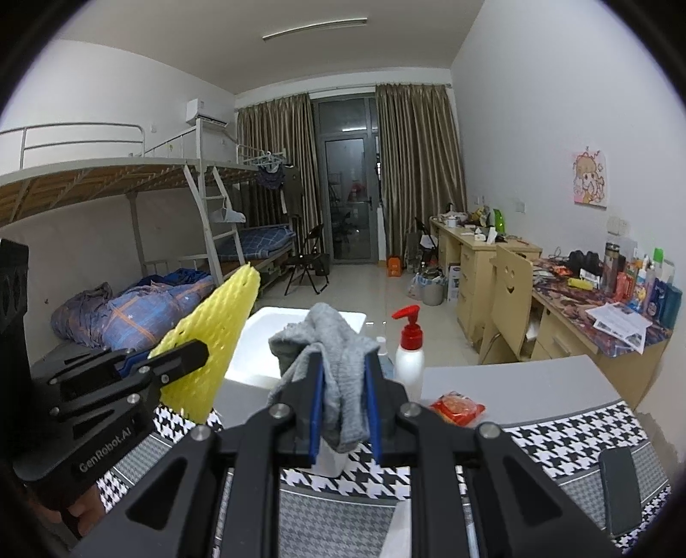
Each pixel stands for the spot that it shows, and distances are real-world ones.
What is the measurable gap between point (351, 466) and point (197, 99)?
146.37 inches

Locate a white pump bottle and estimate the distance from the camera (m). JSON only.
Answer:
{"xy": [410, 348], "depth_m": 0.304}

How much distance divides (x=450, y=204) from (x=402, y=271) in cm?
115.2

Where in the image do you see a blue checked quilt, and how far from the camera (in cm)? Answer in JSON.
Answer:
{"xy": [150, 309], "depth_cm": 110.4}

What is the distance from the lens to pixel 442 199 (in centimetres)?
335.4

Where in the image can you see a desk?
[570, 326]

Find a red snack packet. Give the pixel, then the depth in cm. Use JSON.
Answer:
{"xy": [457, 408], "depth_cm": 34.8}

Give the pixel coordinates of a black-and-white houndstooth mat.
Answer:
(558, 434)

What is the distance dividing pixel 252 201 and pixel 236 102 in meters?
1.808

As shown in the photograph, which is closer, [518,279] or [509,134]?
[518,279]

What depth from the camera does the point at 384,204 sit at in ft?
11.555

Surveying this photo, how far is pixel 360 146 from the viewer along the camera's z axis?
3451 millimetres

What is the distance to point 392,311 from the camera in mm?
2445

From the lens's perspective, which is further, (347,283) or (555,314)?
(347,283)

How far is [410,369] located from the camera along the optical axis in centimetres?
29.8

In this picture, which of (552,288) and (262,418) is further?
(552,288)

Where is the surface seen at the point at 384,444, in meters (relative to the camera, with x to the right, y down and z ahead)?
(0.012, 0.044, 0.067)

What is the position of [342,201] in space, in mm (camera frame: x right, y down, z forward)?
(-12, -1354, 3793)

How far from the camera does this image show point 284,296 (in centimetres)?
300.2

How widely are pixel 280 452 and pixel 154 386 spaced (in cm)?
8.9

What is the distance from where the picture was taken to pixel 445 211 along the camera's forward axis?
340.8cm

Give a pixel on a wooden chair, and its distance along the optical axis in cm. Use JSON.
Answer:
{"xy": [510, 296], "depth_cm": 99.5}

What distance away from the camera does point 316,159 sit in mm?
3468
